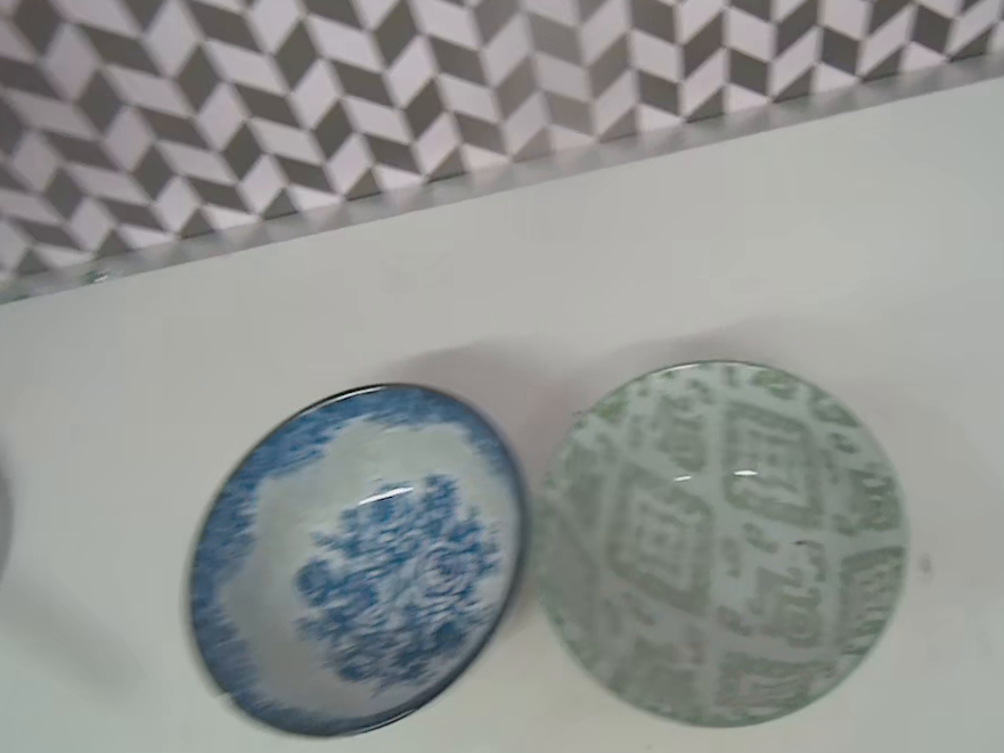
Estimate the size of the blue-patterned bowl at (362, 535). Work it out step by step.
Physical size ≈ 11.0 cm
Opposite edges: (251, 451), (465, 666)
Size in the image = √((465 − 251)² + (666 − 451)²) = 303 px
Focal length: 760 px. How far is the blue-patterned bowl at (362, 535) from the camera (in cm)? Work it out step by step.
Depth = focal length × physical size ÷ size in the image = 760 × 11.0 ÷ 303 = 27.6 cm
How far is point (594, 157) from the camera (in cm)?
42.0
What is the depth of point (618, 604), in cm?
27.3
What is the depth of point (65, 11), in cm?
32.6
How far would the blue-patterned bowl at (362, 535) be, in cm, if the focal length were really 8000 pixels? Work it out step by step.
Depth = focal length × physical size ÷ size in the image = 8000 × 11.0 ÷ 303 = 290.4 cm
